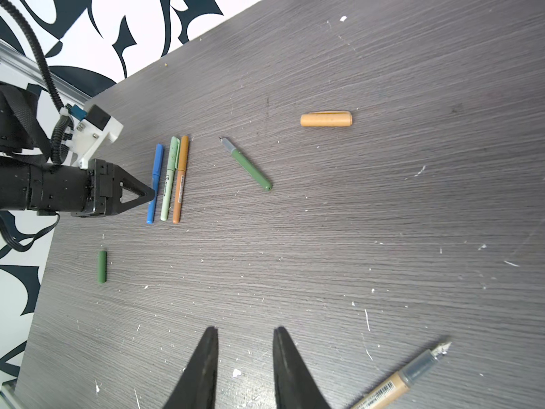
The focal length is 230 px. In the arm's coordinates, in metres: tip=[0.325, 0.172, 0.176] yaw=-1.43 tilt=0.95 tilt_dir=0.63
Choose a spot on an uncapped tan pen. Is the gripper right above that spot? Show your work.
Uncapped tan pen: at (401, 377)
Going straight down, the gripper lands at: (335, 309)
Error right in the picture ≈ 0.046 m
Error up in the picture ≈ -0.045 m
Picture right, in the arm's axes = (cos(yaw), sin(yaw)) = (cos(-1.43), sin(-1.43)) = (0.140, -0.990)
Picture up, in the arm's axes = (-sin(yaw), cos(yaw)) = (0.990, 0.140)
Move = error right * picture right + error up * picture up = 0.046 * (0.140, -0.990) + (-0.045) * (0.990, 0.140) = (-0.038, -0.052) m
Goal = tip + move = (0.325, 0.172) + (-0.038, -0.052) = (0.287, 0.120) m
Distance to move = sqrt((-0.038)^2 + (-0.052)^2) = 0.064 m
Lined up (within 0.02 m)? 0.064 >= 0.02, so no
